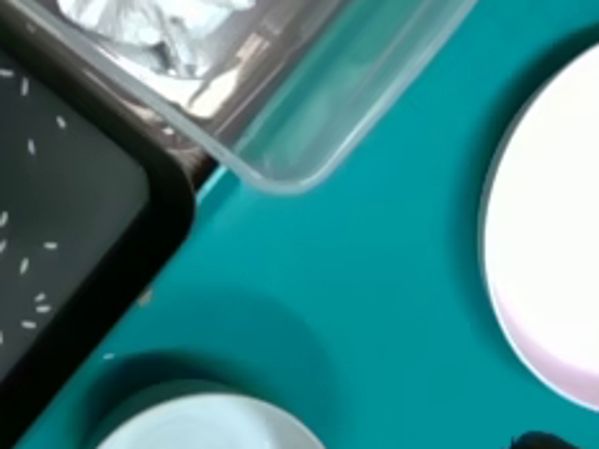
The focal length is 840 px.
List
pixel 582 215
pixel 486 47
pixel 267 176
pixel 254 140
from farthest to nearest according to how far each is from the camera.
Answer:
pixel 582 215
pixel 486 47
pixel 254 140
pixel 267 176

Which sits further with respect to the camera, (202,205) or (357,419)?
(357,419)

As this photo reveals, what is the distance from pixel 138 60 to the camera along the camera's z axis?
336 mm

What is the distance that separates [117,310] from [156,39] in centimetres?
11.8

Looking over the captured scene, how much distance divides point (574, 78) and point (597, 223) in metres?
0.073

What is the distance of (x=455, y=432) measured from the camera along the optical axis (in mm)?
443

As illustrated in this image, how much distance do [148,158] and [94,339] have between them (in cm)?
8.2

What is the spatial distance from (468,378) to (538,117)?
5.06 inches

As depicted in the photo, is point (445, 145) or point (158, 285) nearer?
point (158, 285)

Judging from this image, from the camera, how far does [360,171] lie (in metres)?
0.397

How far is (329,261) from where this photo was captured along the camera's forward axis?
400 millimetres

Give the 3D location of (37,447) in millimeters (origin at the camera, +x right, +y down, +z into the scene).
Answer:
(-117, 101, 368)

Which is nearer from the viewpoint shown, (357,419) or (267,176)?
(267,176)

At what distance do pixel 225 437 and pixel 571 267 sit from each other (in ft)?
0.602

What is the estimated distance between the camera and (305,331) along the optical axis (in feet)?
1.324

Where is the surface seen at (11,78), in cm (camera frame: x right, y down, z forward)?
(-11.9, -6.1, 33.2)

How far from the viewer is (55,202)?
0.349m

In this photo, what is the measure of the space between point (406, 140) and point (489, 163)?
0.143 feet

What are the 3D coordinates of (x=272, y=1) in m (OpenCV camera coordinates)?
(-0.012, -0.095, 0.360)

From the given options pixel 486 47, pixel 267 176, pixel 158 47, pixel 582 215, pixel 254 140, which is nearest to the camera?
pixel 267 176

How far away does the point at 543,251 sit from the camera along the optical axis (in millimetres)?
432

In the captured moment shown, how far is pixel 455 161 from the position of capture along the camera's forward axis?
41.2cm

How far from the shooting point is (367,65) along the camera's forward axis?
1.004 feet
